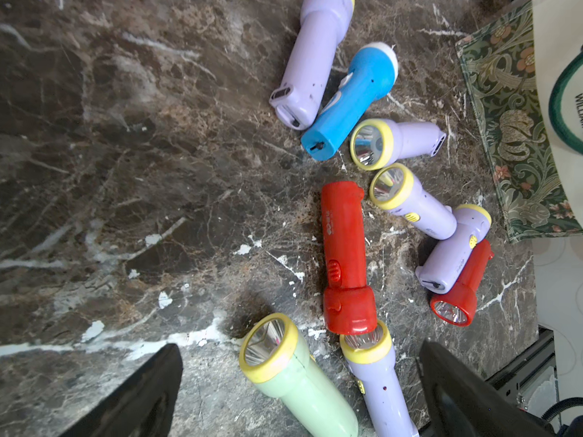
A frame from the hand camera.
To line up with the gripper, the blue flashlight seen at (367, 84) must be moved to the left in this image.
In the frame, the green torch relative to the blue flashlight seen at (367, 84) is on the left.
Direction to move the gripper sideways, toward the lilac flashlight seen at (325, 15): right.
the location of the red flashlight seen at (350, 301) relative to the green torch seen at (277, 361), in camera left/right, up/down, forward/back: 55 millimeters to the right, 23 millimeters up and 42 millimeters forward
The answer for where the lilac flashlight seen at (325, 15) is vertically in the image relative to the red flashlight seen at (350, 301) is up.
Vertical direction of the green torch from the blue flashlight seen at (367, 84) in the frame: down
